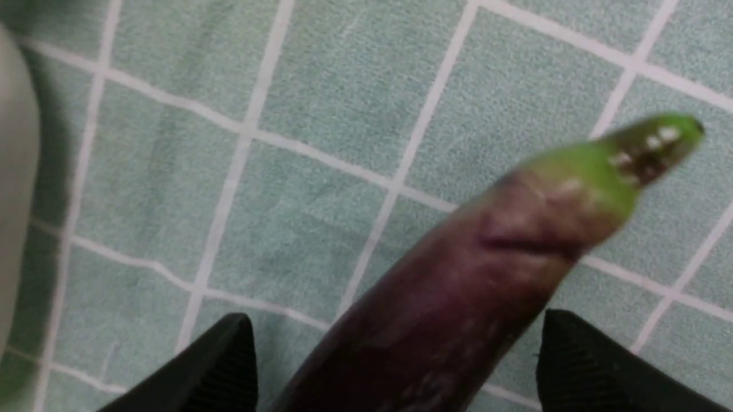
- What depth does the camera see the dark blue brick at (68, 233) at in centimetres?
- not visible
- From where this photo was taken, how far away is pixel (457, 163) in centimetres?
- about 14 cm
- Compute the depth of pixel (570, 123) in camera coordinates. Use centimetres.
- about 13 cm
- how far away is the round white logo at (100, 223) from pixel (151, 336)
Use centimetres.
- not in this picture
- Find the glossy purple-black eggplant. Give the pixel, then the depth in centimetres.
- (434, 309), 11 cm
